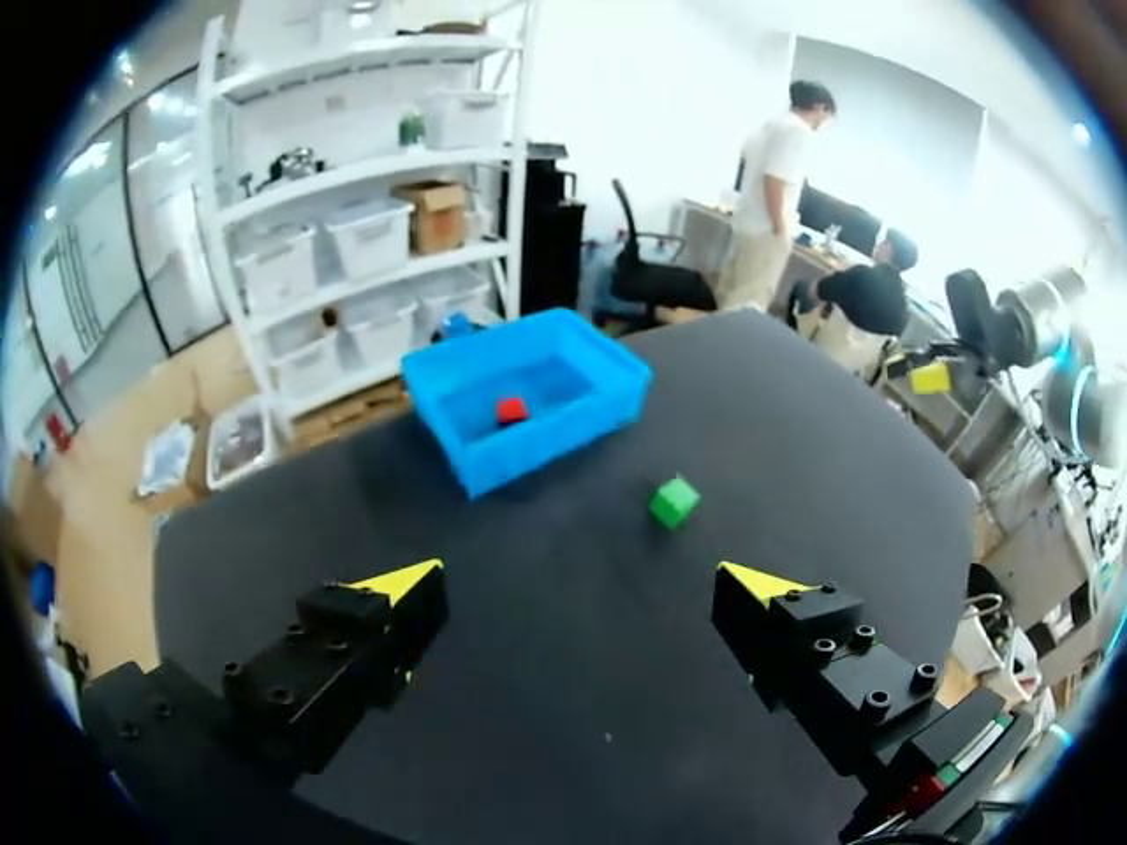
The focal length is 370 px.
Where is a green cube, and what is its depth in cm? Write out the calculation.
Position in the image: (675, 500)
Opposite edges: (657, 518), (690, 486)
Apparent span = sqrt((690 - 657)^2 + (518 - 486)^2) = 46 px
Physical span: about 4.4 cm
Distance from the camera = focal length * physical span / apparent span = 370 * 4.4 / 46 = 35.4 cm
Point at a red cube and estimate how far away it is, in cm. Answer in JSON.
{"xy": [511, 409], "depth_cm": 38.9}
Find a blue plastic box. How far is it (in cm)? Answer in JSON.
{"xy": [581, 382], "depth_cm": 48.0}
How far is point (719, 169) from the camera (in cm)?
224.7
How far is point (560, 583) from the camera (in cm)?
29.0
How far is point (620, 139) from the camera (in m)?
1.72
